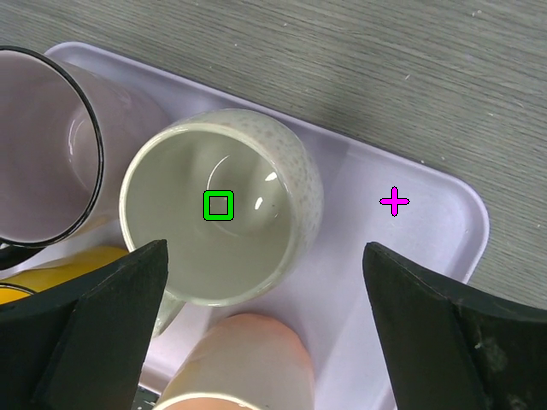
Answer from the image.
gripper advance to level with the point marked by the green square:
6 centimeters.
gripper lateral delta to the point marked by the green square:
Left: 3 centimeters.
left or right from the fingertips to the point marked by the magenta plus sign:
Right.
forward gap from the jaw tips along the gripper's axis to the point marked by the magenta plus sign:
6 centimeters.
